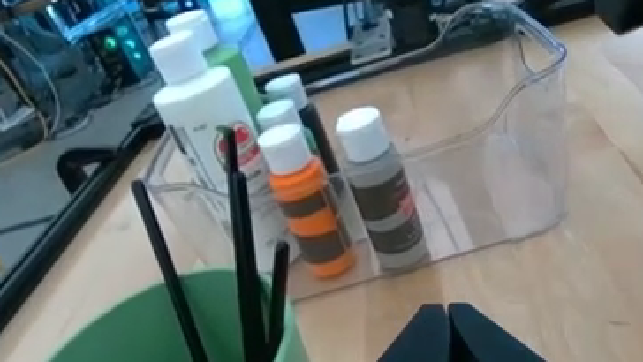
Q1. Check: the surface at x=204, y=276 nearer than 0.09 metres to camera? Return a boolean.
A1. false

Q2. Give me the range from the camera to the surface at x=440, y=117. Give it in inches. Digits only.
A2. 21.4

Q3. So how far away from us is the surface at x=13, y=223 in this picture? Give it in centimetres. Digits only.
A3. 319.8

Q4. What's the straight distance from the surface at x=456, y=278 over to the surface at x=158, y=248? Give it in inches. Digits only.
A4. 7.9

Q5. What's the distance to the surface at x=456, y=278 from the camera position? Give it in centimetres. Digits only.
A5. 34.5

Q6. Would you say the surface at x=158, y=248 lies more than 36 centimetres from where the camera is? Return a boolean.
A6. false

